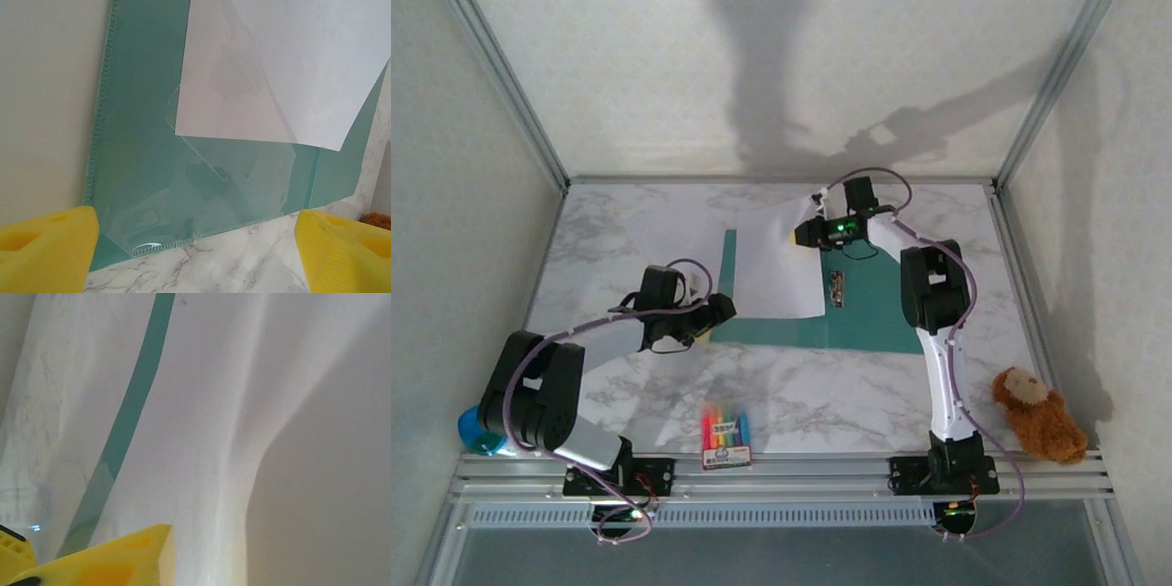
Cam-frame gripper up/down to face the buckled sheet at (234, 326): up
depth at the buckled sheet at (234, 326) (mm): 173
the buckled sheet at (234, 326) horizontal offset from tool tip (mm; positive means right): 12
